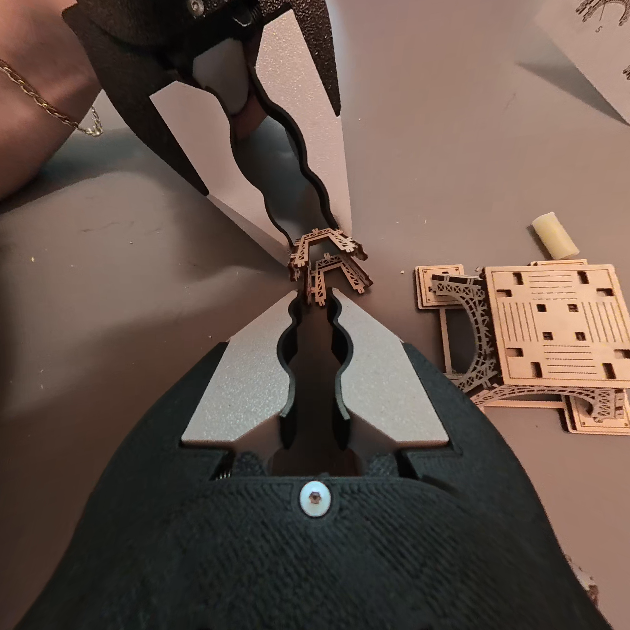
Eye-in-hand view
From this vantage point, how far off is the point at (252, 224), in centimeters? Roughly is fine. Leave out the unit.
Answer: 14
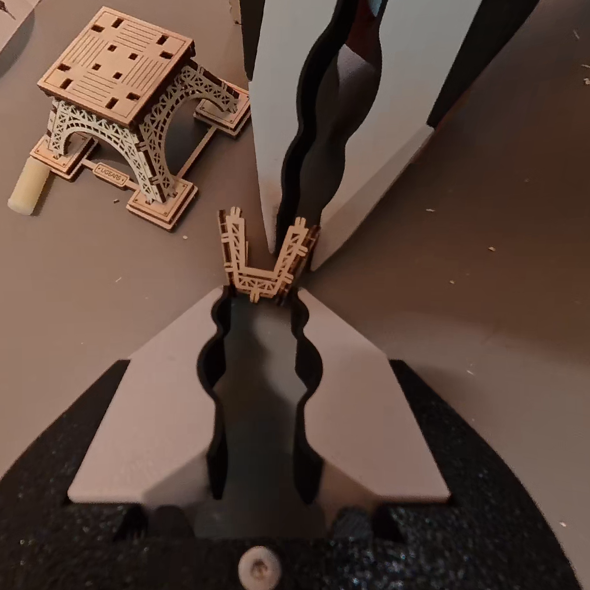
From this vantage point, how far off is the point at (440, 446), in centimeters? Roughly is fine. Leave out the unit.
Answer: 7
